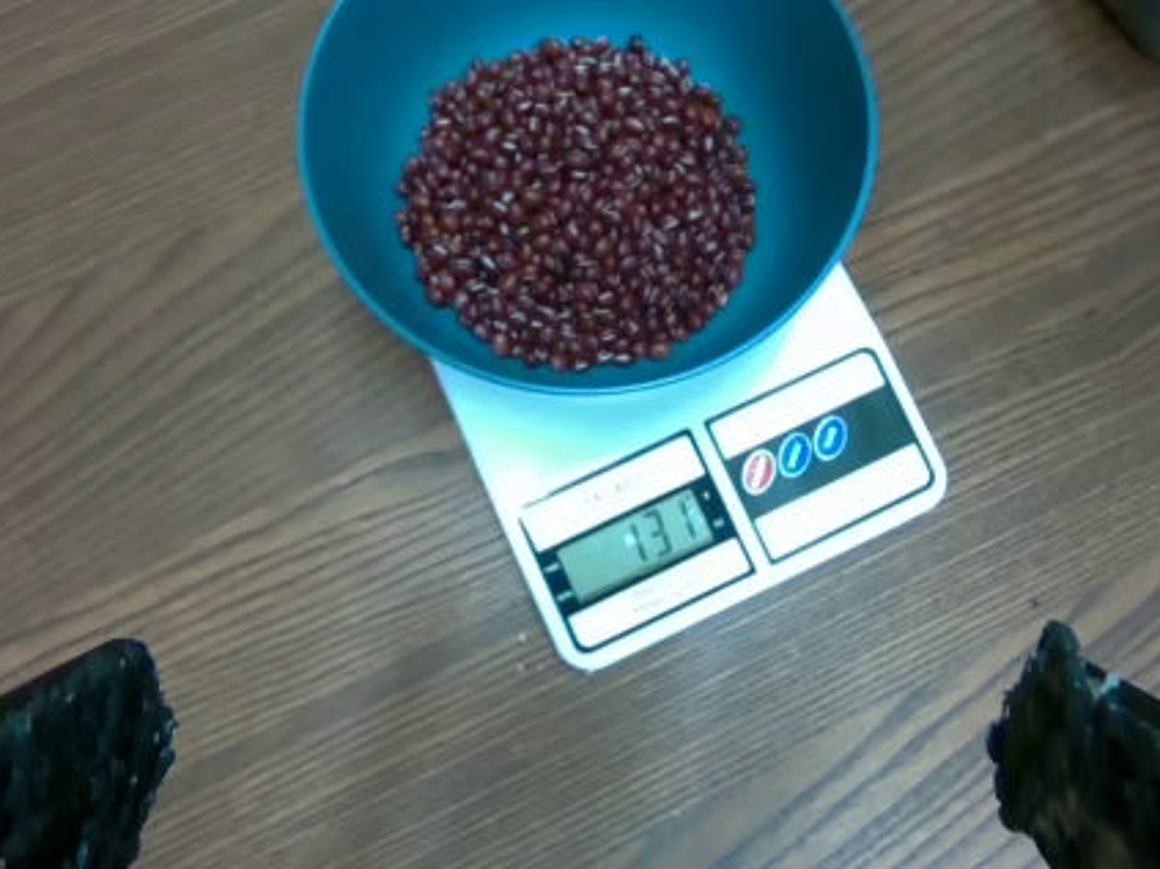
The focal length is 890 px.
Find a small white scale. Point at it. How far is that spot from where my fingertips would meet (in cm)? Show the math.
Where the fingertips would meet: pixel (591, 693), depth ≈ 9.5 cm
Small white scale: pixel (681, 489), depth ≈ 31.7 cm
Ahead = object depth − fingertip depth = 31.7 − 9.5 = 22.2 cm
Right of the fingertips ≈ 3.0 cm
Down from the fingertips ≈ 0.6 cm
Total distance = √(ahead² + right² + down²) = √(22.2² + 3.0² + 0.6²) = 22.4 cm
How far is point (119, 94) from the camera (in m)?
0.378
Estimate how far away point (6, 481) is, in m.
0.338
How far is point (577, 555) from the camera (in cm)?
31.5
